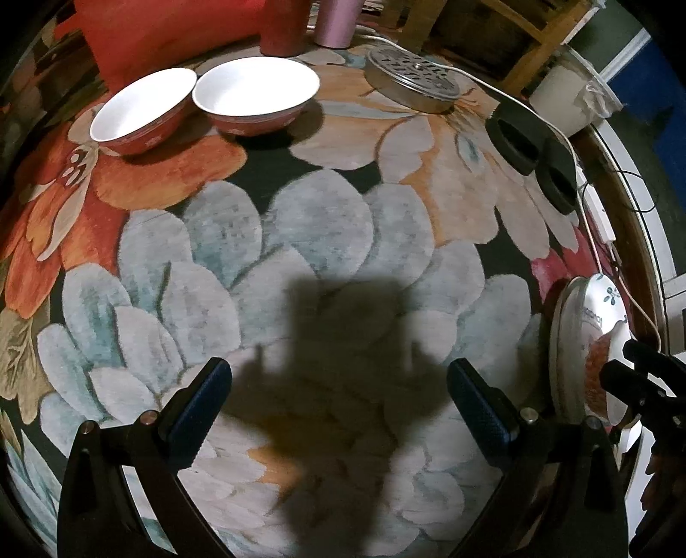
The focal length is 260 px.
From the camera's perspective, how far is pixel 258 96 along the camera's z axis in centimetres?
19.7

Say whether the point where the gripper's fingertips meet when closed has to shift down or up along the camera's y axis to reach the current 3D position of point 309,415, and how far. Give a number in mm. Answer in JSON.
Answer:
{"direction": "down", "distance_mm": 48}

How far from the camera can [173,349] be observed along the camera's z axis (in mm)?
144

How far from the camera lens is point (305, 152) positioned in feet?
0.690

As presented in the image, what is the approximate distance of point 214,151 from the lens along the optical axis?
0.190 m

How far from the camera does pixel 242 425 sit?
14.2cm

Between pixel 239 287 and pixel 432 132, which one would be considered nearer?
pixel 239 287

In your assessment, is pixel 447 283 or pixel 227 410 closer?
pixel 227 410

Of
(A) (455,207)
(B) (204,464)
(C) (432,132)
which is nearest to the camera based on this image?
(B) (204,464)

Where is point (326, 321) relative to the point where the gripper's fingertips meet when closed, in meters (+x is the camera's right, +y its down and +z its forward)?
(-0.010, -0.011, 0.044)

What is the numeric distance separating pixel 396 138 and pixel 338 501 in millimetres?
328

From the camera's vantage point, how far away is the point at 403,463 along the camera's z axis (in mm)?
157

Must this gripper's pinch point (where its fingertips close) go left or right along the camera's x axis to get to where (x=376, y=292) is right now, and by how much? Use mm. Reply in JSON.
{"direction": "right", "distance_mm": 24}

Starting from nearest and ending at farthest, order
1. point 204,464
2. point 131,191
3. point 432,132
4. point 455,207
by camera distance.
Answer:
1. point 204,464
2. point 131,191
3. point 455,207
4. point 432,132

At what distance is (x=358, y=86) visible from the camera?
262mm

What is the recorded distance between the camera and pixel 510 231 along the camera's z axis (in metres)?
0.250

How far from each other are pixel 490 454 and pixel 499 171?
339 millimetres

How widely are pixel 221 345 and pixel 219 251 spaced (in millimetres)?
65

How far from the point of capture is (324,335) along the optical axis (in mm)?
172

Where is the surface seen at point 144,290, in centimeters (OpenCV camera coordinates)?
(-13.9, 0.3, 14.8)

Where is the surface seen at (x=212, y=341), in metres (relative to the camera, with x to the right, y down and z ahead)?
(-0.083, 0.035, 0.153)

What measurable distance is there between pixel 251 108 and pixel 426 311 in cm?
24.0

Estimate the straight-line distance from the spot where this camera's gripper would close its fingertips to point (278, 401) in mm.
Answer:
60

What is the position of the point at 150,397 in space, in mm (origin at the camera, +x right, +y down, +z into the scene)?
(-128, 74, 130)

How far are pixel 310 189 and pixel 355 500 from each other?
0.238 metres

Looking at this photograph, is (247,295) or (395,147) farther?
(395,147)

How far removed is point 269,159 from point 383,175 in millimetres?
101
